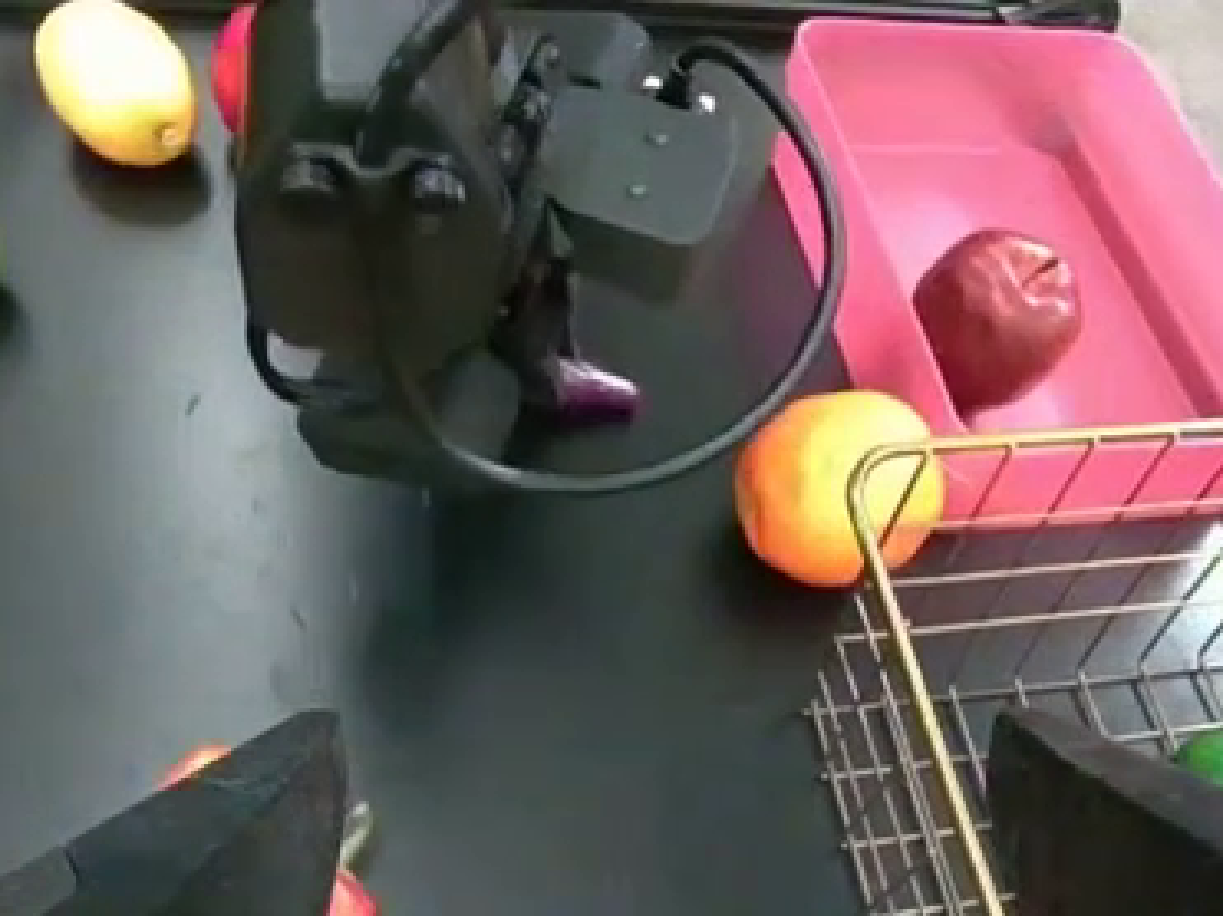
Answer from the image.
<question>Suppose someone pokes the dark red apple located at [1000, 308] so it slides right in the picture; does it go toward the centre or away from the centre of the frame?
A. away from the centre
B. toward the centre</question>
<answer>A</answer>
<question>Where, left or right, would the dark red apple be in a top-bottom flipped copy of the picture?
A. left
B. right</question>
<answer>B</answer>
